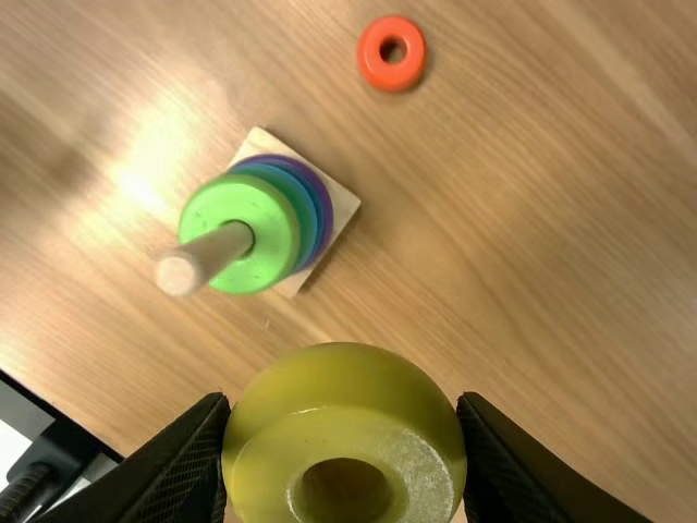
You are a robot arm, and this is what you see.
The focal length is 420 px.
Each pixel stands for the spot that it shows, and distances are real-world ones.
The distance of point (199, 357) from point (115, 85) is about 19.9cm.
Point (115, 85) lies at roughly 27.8cm from the camera.
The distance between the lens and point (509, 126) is 28.6cm.
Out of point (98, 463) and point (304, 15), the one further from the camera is point (98, 463).
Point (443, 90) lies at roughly 28.0cm from the camera.
